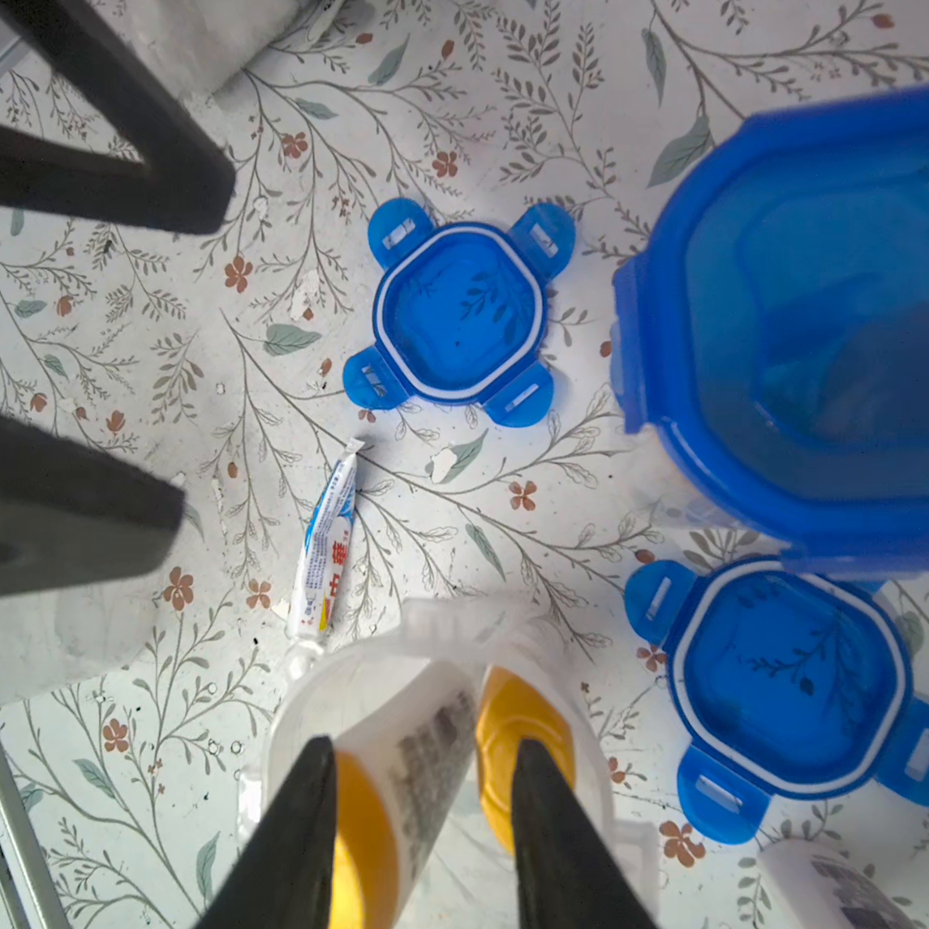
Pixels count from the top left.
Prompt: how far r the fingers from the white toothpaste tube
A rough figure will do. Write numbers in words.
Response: One hundred seventy-two millimetres

